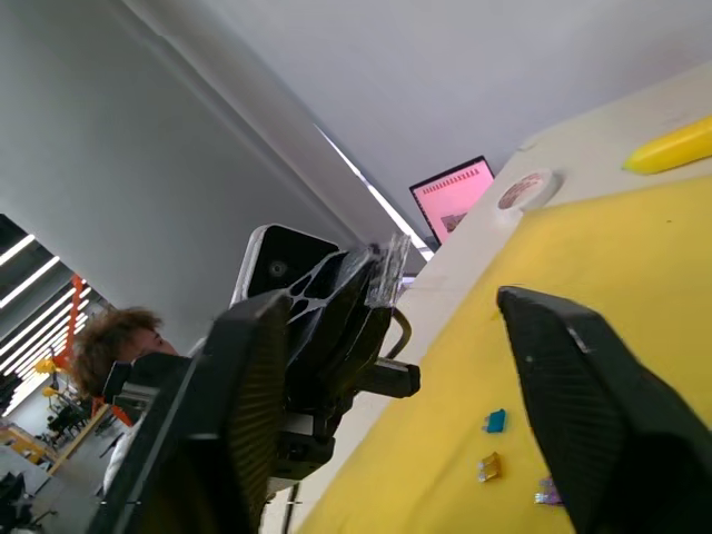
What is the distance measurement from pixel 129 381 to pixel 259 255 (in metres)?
0.09

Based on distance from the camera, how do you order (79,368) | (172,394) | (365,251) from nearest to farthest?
1. (172,394)
2. (365,251)
3. (79,368)

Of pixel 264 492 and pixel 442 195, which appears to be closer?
pixel 264 492

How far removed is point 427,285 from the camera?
0.70 meters

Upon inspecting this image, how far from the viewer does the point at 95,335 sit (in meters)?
0.96

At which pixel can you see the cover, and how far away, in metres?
(387, 264), 0.119 metres

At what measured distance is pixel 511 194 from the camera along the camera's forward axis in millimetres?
728

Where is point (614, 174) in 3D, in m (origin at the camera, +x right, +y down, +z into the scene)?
(0.329, -0.116, 0.556)

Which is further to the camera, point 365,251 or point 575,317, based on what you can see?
point 365,251

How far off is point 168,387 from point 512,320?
7.2 centimetres

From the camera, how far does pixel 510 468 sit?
0.994 ft

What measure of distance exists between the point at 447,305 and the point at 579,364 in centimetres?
54.2

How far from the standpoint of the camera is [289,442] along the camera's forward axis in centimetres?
14.0

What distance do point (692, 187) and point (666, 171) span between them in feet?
0.29

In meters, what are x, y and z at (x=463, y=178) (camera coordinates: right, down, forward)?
(0.289, -0.234, 1.192)

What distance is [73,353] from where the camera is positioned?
3.087 ft

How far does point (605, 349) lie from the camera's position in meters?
0.07

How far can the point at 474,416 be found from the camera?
1.216ft
